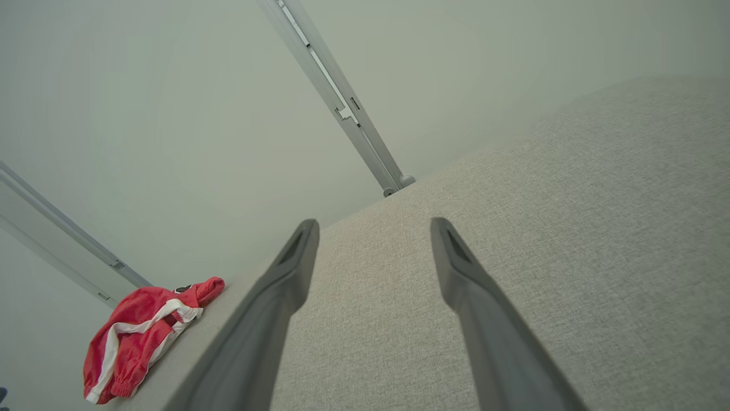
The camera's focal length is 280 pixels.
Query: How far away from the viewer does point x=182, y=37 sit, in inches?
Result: around 25.5 inches
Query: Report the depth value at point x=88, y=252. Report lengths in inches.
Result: around 36.9 inches
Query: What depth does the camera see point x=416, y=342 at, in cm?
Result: around 23.4 centimeters
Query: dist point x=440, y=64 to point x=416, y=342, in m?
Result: around 0.639 meters
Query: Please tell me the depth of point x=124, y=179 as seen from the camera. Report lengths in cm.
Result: around 84.2 centimeters
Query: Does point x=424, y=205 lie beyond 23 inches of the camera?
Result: no
